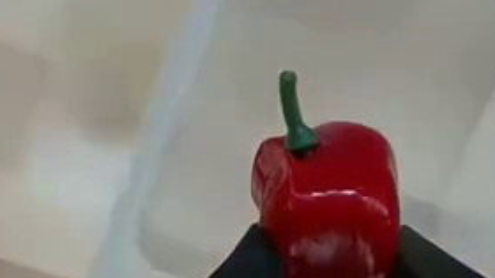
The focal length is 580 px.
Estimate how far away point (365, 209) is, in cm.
9.0
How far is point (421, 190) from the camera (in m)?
0.225
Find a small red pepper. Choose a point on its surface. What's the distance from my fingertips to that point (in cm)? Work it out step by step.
Where the fingertips would meet: pixel (345, 257), depth ≈ 10.9 cm
Small red pepper: pixel (327, 218), depth ≈ 8.9 cm
Ahead = object depth - fingertip depth = 8.9 - 10.9 = -2.0 cm
Right of the fingertips ≈ -0.5 cm
Down from the fingertips ≈ -0.9 cm
Distance = √(ahead² + right² + down²) = √((-2.0)² + (-0.5)² + (-0.9)²) = 2.2 cm
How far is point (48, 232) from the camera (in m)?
0.210
